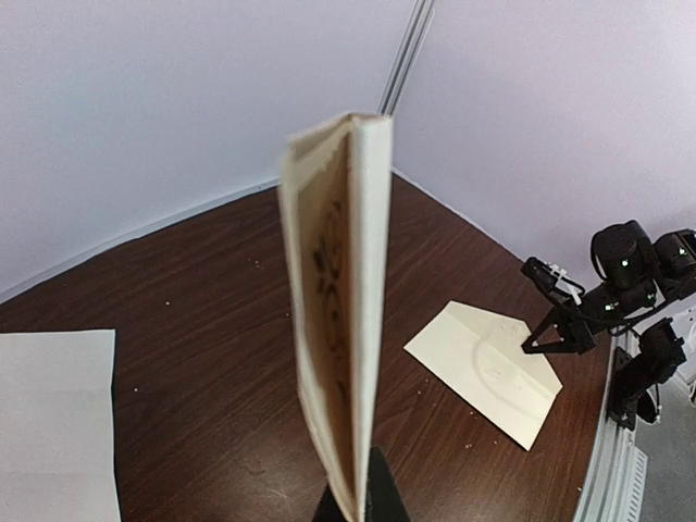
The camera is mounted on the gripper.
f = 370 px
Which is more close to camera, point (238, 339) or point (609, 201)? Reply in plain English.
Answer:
Point (238, 339) is nearer.
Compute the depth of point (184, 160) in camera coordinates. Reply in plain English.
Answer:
Around 0.495 m.
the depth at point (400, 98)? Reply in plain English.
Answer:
Depth: 0.822 m.
